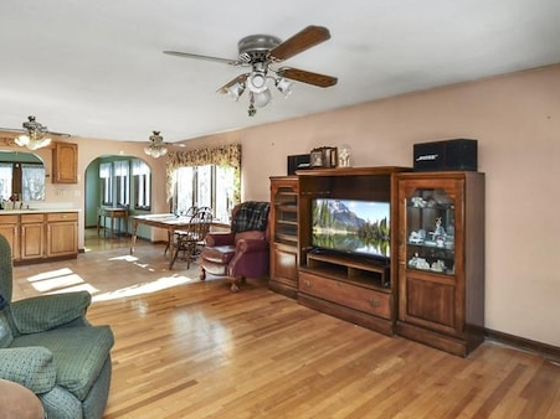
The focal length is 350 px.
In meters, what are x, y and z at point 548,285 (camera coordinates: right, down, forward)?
(2.13, 0.60, 3.18)

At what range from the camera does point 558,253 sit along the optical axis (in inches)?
123

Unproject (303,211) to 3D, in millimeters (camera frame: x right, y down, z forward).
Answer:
(258, 14, 4294)

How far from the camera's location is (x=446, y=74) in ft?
10.5

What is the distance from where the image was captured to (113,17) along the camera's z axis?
1.88 m

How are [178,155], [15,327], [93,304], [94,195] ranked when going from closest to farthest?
[15,327] < [93,304] < [178,155] < [94,195]

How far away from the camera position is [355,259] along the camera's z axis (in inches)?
154

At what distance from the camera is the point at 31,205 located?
607 centimetres

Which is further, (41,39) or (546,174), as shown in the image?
(546,174)

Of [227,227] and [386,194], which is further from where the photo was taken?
[227,227]

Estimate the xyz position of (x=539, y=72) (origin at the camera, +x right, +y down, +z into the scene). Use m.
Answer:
(2.10, -1.14, 3.11)

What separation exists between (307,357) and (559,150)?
2.59 metres

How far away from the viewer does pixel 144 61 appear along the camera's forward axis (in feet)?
8.41

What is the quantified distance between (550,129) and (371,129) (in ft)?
5.19

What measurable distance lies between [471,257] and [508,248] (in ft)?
1.28

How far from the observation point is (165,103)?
12.8 ft

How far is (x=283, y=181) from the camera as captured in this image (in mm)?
4469

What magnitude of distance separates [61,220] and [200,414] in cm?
517

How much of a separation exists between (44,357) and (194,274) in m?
3.88

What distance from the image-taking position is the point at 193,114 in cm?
455

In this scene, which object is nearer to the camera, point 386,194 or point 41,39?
point 41,39

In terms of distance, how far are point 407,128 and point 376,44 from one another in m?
1.60

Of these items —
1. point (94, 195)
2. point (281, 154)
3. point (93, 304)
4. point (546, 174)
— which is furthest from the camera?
point (94, 195)
